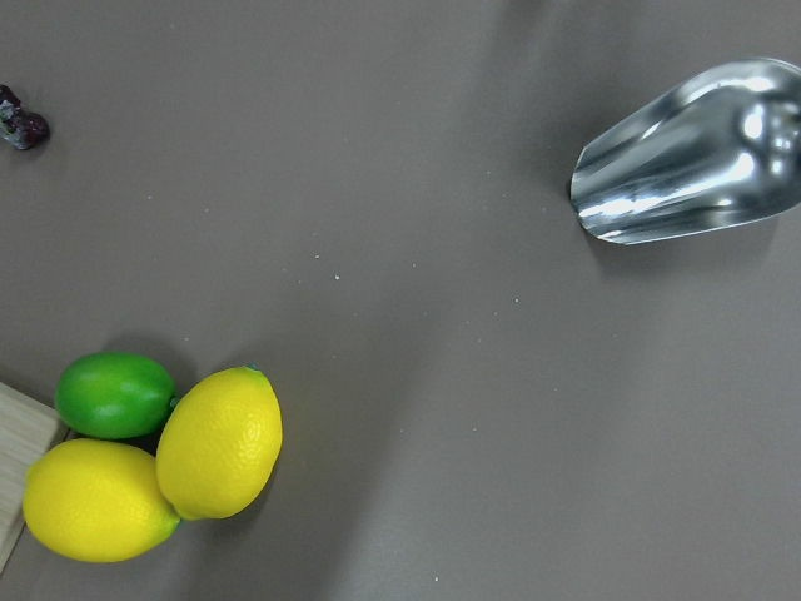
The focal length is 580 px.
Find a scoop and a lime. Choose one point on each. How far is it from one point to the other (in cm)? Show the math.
Scoop: pixel (705, 159), depth ≈ 35.8 cm
Lime: pixel (113, 395), depth ≈ 33.5 cm
Offset across the image ≈ 38.3 cm
Depth offset = 35.8 - 33.5 = 2.3 cm
Distance = √(offset across the image² + depth offset²) = √(38.3² + 2.3²) = 38.4 cm
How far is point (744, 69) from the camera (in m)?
0.346
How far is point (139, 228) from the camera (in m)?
0.395
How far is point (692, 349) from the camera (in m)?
0.366
